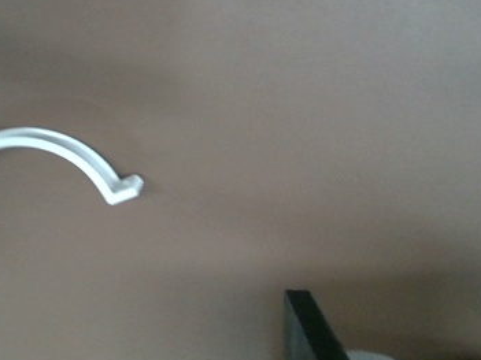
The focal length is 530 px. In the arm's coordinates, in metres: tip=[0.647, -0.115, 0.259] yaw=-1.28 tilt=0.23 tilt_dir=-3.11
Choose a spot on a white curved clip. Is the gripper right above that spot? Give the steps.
White curved clip: pixel (11, 138)
Going straight down, the gripper lands at: (169, 76)
Error right in the image: about -0.127 m
Error up in the image: about -0.047 m
Image right, in the arm's axes = (cos(yaw), sin(yaw)) = (cos(-1.28), sin(-1.28)) = (0.287, -0.958)
Image up, in the arm's axes = (-sin(yaw), cos(yaw)) = (0.958, 0.287)
Move = error right * image right + error up * image up = -0.127 * (0.287, -0.958) + (-0.047) * (0.958, 0.287) = (-0.081, 0.108) m
Target = tip + move = (0.647, -0.115) + (-0.081, 0.108) = (0.566, -0.007) m
Length of the move = sqrt((-0.081)^2 + 0.108^2) = 0.135 m
Lined up (within 0.02 m)? 0.135 >= 0.02, so no
